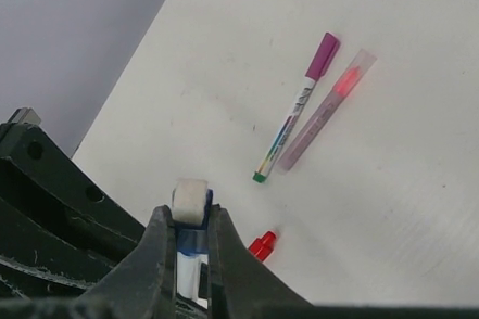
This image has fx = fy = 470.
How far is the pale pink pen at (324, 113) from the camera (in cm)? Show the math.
Physical span: about 11.5 cm
Endpoints: (282, 170), (369, 53)
Span in the image = sqrt((369 - 282)^2 + (170 - 53)^2) = 146 px
Distance from the camera = focal length * physical span / span in the image = 470 * 11.5 / 146 = 37.0 cm
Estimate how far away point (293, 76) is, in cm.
42.2
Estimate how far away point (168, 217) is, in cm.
12.7
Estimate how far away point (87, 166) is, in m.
0.652
